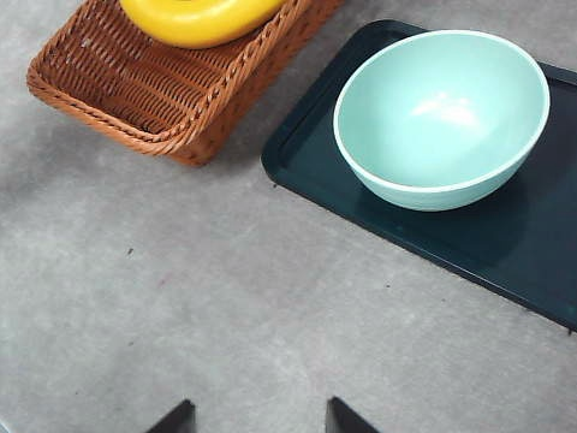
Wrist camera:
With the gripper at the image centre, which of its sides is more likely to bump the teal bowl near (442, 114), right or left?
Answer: Right
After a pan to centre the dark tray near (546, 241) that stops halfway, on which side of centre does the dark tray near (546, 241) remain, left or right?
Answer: Right
